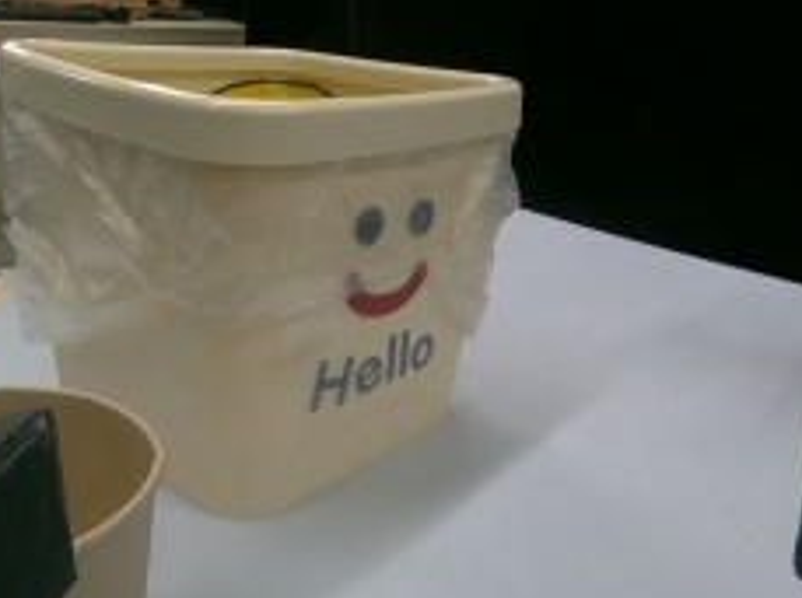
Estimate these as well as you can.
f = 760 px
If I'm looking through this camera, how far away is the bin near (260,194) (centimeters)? 21.7 cm
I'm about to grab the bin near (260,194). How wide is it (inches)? 7.7 in
